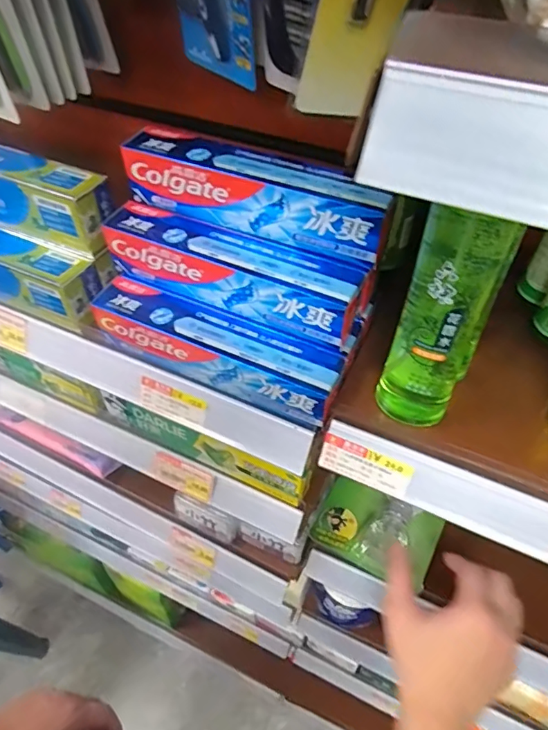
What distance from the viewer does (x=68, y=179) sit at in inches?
15.81

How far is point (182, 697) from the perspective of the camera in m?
1.454

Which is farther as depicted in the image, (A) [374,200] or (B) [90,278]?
(B) [90,278]

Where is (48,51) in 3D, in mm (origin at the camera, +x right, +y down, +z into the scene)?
(-202, -281, 442)

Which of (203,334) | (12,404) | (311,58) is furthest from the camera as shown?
(12,404)

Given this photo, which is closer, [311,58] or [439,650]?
[311,58]

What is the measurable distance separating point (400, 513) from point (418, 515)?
0.088 feet

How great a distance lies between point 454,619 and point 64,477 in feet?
2.022

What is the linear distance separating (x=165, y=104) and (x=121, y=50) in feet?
0.271

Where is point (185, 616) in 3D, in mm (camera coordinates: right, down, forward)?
(-239, 677, 1329)

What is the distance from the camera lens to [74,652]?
1523 millimetres

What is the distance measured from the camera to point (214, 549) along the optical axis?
659mm

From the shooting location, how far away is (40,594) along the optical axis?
1693 mm

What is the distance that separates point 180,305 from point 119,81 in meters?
0.337

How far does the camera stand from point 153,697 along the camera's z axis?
1461 millimetres

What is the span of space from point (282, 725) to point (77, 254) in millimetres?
1469

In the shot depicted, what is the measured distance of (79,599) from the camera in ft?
5.473

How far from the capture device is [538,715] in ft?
2.049

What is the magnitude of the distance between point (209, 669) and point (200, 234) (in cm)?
151.7

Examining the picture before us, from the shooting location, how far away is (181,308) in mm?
394

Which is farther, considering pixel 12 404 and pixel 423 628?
pixel 12 404

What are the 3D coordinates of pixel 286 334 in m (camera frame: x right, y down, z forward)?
(0.010, -0.022, 0.367)

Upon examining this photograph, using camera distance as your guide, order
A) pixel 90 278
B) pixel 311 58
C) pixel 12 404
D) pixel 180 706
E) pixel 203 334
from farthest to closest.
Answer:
pixel 180 706 > pixel 12 404 > pixel 90 278 > pixel 203 334 > pixel 311 58
